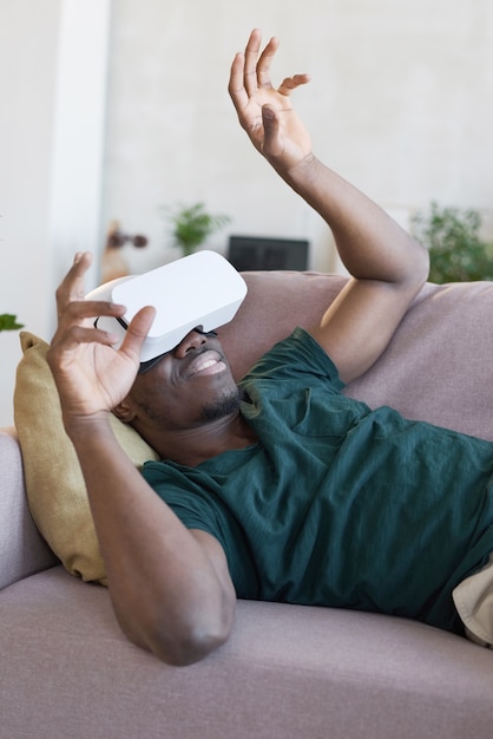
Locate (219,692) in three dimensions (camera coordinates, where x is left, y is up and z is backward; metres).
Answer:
(0.03, -0.41, -1.19)

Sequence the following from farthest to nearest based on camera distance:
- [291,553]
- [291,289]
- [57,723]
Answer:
1. [291,289]
2. [291,553]
3. [57,723]

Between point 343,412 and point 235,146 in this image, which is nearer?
point 343,412

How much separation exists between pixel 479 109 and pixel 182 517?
15.3 feet

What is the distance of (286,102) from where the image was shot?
184cm

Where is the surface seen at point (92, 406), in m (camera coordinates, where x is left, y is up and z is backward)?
(0.21, -0.05, -1.26)

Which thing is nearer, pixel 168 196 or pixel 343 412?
pixel 343 412

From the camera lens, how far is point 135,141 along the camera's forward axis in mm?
5652

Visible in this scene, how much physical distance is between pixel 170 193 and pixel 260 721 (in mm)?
4766

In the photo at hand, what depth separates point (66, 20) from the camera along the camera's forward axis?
456cm

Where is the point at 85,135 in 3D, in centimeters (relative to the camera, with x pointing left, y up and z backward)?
(89, 130, -516)

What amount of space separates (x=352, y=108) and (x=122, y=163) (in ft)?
4.67

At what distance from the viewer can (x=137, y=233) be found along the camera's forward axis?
224 inches

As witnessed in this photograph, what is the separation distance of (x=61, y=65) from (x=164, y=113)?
1.15m

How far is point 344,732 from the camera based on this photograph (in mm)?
1167

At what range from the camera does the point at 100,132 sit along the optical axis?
5.53m

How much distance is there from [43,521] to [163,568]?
0.45 metres

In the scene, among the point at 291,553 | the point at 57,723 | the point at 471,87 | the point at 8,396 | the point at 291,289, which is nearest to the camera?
the point at 57,723

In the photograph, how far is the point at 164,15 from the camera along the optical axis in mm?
5574

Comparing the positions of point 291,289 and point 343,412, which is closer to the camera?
point 343,412

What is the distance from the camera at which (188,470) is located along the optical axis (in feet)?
5.07

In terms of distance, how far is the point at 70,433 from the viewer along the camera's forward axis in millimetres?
1277

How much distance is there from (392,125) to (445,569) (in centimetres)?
447
